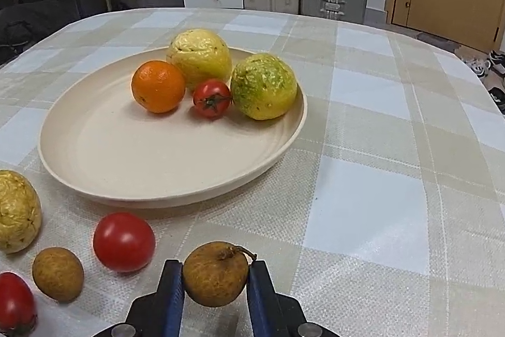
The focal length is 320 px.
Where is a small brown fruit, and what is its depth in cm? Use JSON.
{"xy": [216, 274], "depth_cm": 10.8}
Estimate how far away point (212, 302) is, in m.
0.11
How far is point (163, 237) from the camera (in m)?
0.17
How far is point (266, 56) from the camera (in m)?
0.20
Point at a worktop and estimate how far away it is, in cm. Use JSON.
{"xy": [406, 199], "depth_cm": 17.6}
